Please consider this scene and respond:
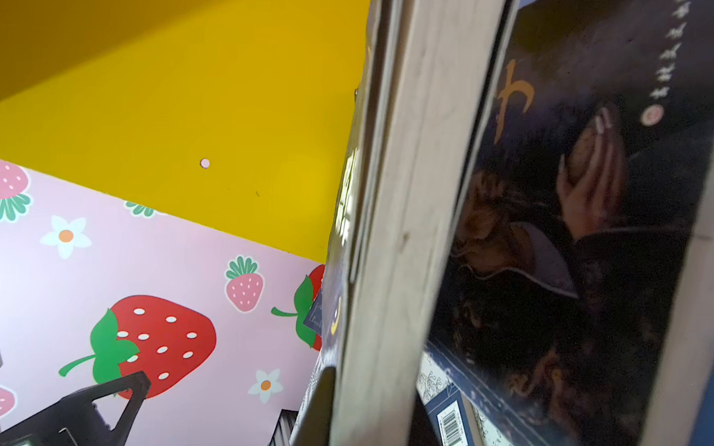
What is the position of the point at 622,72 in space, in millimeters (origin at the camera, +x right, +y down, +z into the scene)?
(80, -43, 102)

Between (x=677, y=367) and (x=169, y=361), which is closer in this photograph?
(x=677, y=367)

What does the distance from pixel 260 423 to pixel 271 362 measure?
11.1 cm

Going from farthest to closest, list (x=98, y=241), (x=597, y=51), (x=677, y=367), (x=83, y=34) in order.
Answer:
(x=98, y=241), (x=83, y=34), (x=597, y=51), (x=677, y=367)

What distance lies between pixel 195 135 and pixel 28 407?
633mm

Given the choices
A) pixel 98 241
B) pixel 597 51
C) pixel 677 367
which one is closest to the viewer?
pixel 677 367

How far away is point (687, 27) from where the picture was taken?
87 mm

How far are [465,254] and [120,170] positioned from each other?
205 millimetres

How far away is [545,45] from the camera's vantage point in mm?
133

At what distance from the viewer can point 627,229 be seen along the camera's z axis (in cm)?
9.2

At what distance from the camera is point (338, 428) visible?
0.214 feet

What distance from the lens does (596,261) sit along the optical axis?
3.87 inches

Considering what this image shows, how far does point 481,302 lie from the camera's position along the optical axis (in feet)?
0.443

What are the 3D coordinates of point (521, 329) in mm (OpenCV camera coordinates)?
(53, 31, 116)

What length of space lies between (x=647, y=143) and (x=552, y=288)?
0.046m

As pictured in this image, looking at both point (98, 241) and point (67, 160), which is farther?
point (98, 241)

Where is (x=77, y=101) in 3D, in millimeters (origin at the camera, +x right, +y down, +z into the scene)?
(-161, -67, 206)

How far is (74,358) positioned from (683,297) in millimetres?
764

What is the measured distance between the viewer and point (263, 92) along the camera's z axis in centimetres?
23.8

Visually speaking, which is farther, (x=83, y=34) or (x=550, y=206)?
(x=83, y=34)

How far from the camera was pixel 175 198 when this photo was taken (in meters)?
0.231

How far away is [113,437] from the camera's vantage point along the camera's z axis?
323 millimetres

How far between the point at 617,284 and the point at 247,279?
0.649 m
